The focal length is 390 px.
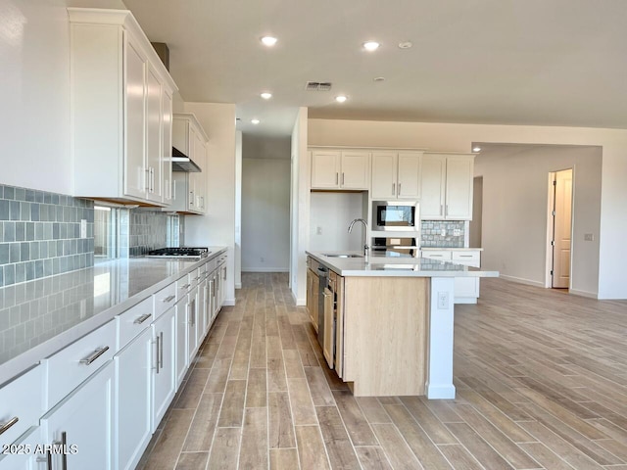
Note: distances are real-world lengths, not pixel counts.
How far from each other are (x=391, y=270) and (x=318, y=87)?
304 centimetres

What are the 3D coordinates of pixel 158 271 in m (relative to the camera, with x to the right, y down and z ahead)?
(-0.95, 0.23, 2.37)

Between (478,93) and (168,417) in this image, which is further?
(478,93)

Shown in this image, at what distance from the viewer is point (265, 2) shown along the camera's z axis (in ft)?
9.72

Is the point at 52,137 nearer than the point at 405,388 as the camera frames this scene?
Yes

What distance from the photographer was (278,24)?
3.30 m

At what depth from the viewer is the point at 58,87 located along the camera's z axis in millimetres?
2115

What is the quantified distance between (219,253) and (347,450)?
2858mm

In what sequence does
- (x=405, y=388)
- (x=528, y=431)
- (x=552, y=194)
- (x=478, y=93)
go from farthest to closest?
(x=552, y=194) > (x=478, y=93) > (x=405, y=388) > (x=528, y=431)

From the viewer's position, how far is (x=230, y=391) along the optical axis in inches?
108

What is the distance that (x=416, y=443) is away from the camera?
2.10m

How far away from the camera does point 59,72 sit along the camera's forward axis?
6.96 feet

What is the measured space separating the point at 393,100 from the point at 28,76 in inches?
170

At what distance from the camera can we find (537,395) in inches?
108

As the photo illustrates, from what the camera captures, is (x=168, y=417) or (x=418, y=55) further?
(x=418, y=55)

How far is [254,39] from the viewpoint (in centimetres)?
358

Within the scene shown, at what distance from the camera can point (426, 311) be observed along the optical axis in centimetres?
270

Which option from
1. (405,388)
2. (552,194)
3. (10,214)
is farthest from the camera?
(552,194)

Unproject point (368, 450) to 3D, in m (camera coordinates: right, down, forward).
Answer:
(0.29, 1.13, 2.02)

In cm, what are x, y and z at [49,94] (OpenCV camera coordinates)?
(-138, -74, 203)

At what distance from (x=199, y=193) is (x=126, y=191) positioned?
8.52ft

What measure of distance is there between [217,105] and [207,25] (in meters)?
2.20

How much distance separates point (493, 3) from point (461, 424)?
9.80 ft
